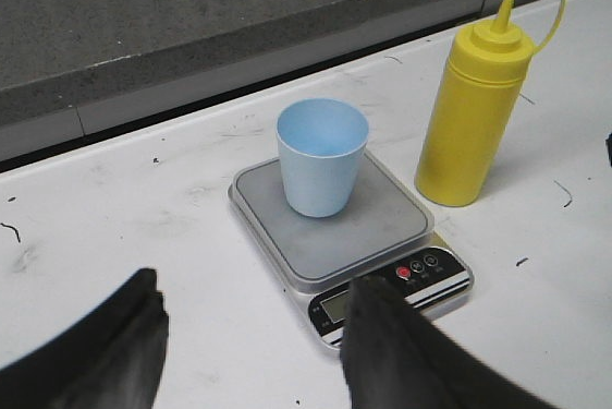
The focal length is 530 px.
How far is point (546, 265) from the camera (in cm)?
47.2
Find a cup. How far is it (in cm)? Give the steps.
Location: (322, 132)
Endpoints: (322, 98), (322, 216)
Size in pixels = 216 - 98 = 118 px
Real size ≈ 9.9 cm
Distance from the camera = focal length × real size / size in pixels = 530 × 9.9 / 118 = 44.5 cm
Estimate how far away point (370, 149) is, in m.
0.584
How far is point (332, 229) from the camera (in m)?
0.454
